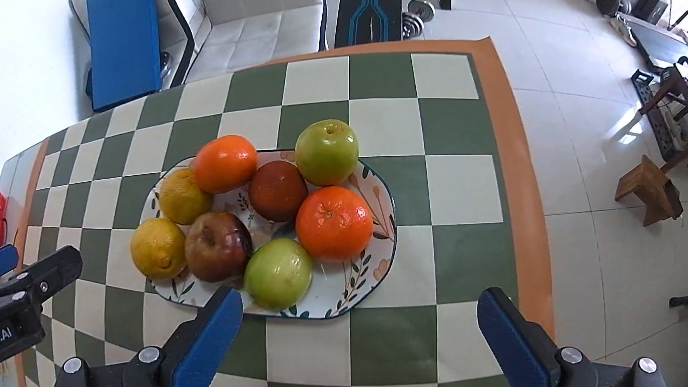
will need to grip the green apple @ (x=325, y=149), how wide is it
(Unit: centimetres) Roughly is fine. I'd say 5 cm.
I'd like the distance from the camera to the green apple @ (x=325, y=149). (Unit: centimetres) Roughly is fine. Approximately 24 cm.
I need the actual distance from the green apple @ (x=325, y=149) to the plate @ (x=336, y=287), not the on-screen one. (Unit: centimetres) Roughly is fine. approx 12 cm
